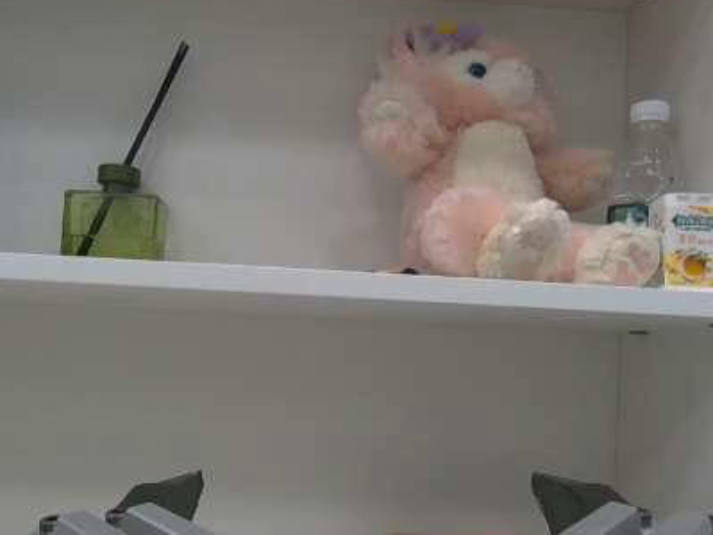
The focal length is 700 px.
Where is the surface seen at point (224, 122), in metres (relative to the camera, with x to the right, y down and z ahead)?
(-0.135, -0.146, 0.720)

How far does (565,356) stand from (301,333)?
270 millimetres

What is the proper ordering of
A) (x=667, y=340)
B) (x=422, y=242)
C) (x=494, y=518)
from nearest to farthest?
1. (x=422, y=242)
2. (x=667, y=340)
3. (x=494, y=518)

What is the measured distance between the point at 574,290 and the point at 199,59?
1.496 ft

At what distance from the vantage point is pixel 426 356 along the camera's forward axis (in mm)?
704

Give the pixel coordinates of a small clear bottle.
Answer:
(644, 161)

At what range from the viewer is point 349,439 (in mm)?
687

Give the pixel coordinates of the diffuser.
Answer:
(117, 212)

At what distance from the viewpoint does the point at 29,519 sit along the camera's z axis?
0.65 m

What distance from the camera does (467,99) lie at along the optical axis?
0.62 m

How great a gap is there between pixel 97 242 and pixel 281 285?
276 millimetres

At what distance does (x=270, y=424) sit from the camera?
683mm

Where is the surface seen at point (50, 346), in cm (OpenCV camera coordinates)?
(-30.2, 7.8, 67.6)

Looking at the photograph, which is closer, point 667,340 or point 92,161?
point 667,340

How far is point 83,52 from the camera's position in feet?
2.35

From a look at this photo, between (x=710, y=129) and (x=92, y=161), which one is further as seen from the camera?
(x=92, y=161)

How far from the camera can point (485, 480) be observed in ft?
2.27

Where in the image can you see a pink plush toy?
(494, 188)

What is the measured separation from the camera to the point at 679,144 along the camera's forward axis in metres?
0.63

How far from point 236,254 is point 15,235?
0.838 feet
